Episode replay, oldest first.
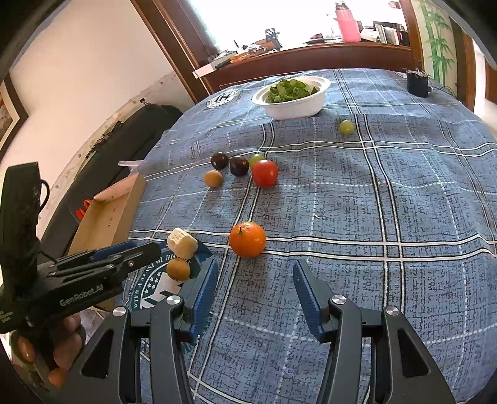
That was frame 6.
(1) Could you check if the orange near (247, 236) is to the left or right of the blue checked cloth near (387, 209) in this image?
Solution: left
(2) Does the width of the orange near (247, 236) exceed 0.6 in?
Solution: Yes.
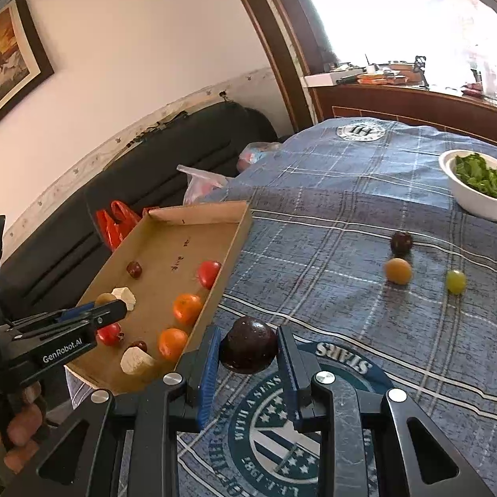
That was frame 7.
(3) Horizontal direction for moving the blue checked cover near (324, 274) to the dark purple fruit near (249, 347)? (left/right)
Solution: left
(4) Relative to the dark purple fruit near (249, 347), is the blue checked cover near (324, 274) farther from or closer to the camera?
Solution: farther
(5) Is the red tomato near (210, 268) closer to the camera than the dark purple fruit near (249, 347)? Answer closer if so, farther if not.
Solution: farther
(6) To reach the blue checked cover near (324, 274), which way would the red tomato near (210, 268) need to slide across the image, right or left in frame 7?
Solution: right
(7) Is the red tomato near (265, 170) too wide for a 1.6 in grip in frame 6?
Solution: No.
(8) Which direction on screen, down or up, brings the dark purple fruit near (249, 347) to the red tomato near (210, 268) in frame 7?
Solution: up
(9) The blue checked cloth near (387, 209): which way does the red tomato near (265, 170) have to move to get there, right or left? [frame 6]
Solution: right
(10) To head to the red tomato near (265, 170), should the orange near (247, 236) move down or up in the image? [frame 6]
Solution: up
